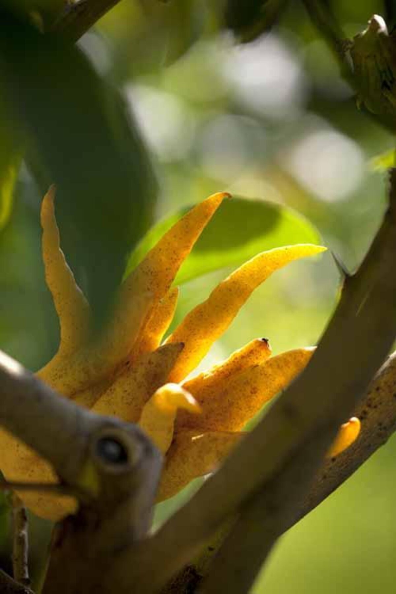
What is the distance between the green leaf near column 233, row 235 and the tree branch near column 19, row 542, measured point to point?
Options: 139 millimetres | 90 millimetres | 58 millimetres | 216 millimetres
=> 216 millimetres
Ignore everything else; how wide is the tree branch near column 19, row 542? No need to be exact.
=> 7 millimetres
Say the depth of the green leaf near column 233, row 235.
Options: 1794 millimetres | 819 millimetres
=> 819 millimetres
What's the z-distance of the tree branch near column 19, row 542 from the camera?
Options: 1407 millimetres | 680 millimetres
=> 680 millimetres
